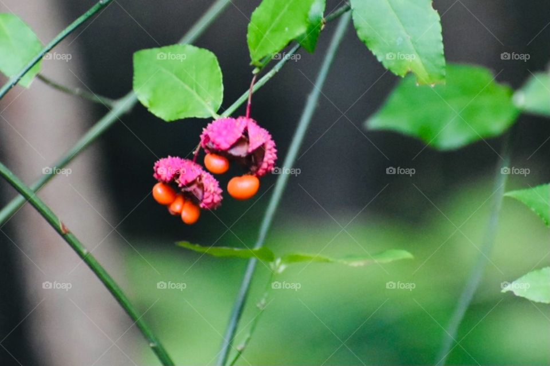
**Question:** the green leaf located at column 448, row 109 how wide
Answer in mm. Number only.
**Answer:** 27

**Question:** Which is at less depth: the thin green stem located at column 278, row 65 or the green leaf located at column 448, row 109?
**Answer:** thin green stem

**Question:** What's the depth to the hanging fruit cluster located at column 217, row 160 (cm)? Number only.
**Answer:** 26.2

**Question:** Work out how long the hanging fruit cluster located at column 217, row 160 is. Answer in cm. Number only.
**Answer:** 3.6

